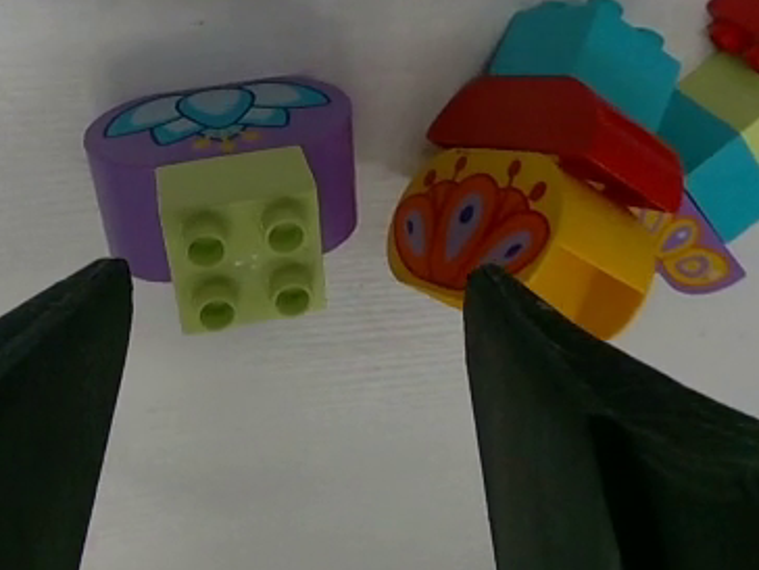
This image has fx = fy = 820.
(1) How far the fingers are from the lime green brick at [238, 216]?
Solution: 1.9 centimeters
